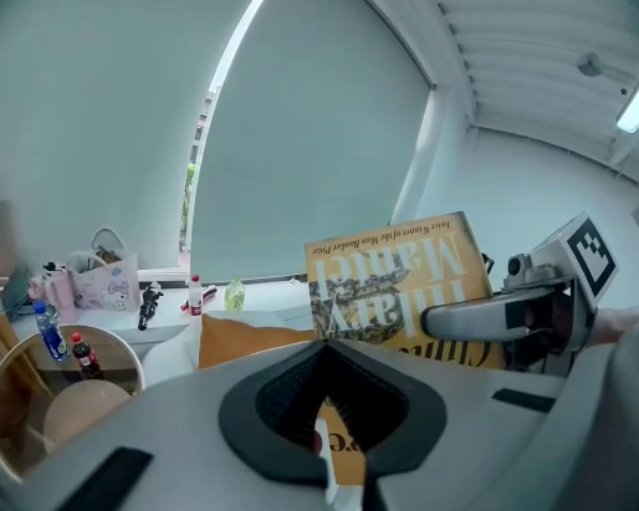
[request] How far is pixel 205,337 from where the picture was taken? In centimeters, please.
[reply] about 55.2 centimeters
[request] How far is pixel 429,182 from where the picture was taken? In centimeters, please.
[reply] about 159.8 centimeters
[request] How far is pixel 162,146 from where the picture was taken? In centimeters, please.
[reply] about 57.4 centimeters
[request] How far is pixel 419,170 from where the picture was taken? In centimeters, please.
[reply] about 158.3 centimeters
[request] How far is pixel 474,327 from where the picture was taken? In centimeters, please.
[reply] about 10.8 centimeters
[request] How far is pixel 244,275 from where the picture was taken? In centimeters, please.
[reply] about 103.3 centimeters
